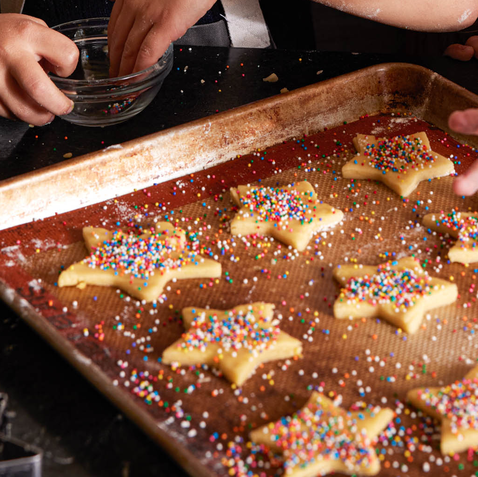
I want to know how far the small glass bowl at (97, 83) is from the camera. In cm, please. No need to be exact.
63
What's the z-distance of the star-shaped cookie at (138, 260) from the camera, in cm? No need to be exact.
57
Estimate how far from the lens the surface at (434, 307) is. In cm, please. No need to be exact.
55
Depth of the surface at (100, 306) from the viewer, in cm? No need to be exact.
55
